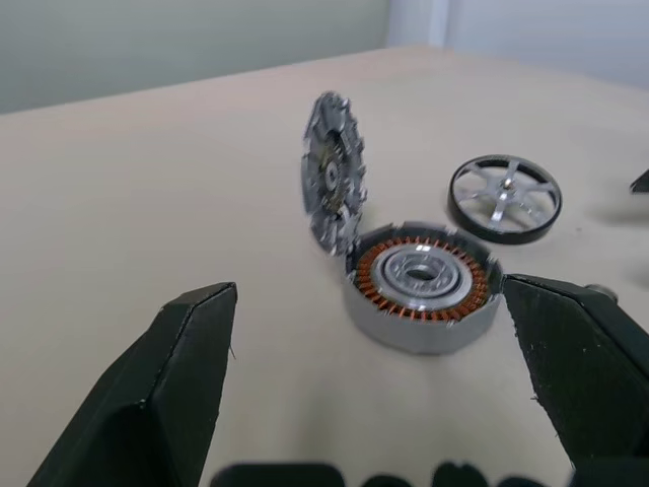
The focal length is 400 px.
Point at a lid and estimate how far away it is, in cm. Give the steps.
Pixel: (335, 193)
Edges: (329, 92), (336, 253)
Span in pixels = √((336 - 329)² + (253 - 92)²) = 161 px
Real span ≈ 7.0 cm
Distance = focal length × real span / span in pixels = 400 × 7.0 / 161 = 17.4 cm
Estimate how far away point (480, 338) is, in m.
0.19
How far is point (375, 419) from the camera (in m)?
0.16
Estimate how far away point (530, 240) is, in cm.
24.2
